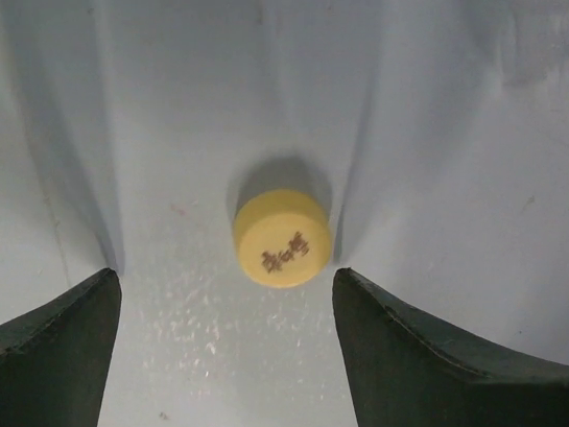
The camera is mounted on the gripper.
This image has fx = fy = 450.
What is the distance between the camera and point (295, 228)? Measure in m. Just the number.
0.13
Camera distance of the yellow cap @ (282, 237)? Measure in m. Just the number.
0.13
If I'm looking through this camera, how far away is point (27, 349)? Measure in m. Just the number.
0.08
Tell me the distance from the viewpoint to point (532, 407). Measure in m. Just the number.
0.05
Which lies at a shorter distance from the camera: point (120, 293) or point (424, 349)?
point (424, 349)
